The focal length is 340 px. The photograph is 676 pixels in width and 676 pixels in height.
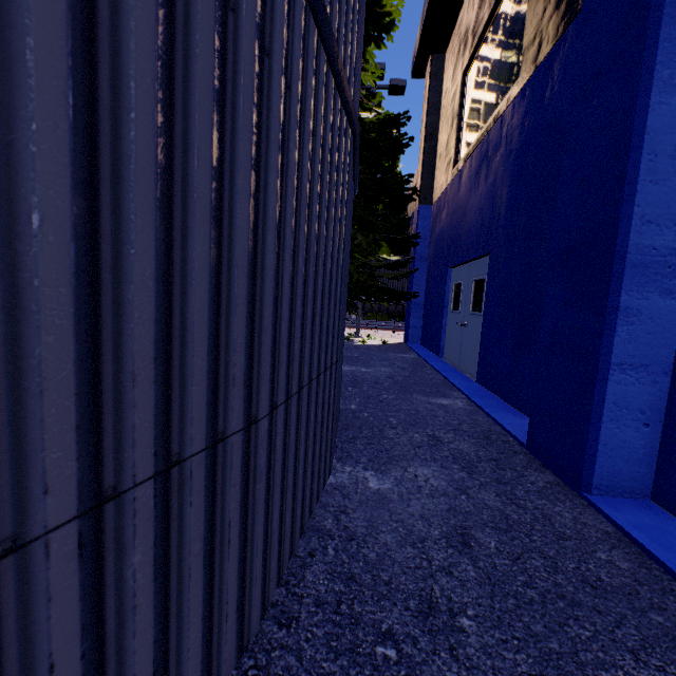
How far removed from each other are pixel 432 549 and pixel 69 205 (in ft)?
7.69

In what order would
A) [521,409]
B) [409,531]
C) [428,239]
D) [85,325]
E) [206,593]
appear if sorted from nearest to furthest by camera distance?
[85,325] → [206,593] → [409,531] → [521,409] → [428,239]

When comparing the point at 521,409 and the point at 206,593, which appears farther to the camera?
the point at 521,409

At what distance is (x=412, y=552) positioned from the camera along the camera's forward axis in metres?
2.01

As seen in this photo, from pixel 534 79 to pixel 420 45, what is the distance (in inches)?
336

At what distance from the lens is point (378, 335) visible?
15.0m

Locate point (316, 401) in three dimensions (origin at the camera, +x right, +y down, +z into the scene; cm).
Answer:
(-14, 41, 217)

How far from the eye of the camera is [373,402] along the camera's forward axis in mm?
4992

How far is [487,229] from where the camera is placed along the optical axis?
259 inches

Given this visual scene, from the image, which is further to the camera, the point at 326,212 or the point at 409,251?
the point at 409,251

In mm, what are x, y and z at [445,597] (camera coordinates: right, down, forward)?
(544, 1316, 1715)

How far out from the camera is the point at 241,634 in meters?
1.35

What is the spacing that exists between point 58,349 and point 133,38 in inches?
26.4

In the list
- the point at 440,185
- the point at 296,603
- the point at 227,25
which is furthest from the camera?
the point at 440,185

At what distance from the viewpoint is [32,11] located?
560 mm

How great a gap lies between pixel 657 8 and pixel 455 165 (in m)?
7.66

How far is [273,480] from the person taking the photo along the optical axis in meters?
1.52

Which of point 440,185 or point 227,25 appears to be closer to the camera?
point 227,25

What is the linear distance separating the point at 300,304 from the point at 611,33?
138 inches

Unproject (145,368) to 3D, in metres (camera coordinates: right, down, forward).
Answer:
(-0.47, 0.07, 0.83)

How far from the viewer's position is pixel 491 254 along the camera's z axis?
627 centimetres

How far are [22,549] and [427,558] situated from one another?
1962mm

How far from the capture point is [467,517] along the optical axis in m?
2.39
